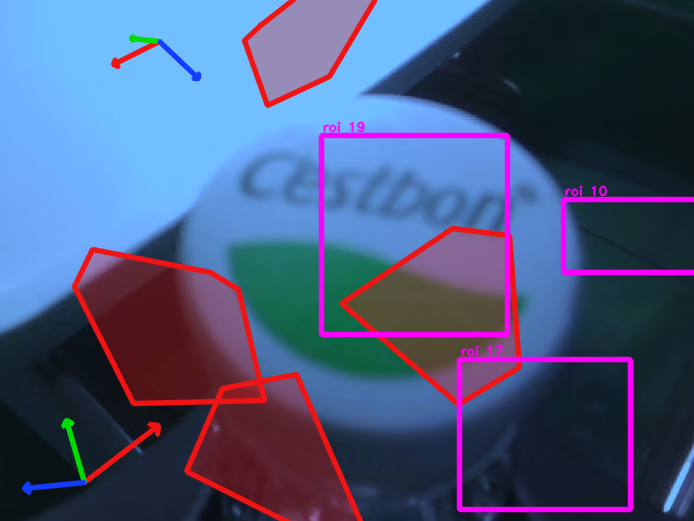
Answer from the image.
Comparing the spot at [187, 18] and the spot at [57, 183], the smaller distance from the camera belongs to the spot at [57, 183].
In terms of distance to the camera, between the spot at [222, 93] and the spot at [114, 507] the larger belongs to the spot at [222, 93].
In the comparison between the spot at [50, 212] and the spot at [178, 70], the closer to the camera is the spot at [50, 212].
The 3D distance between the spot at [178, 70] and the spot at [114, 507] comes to 20.5 cm.
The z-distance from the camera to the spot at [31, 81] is 23.1 cm.
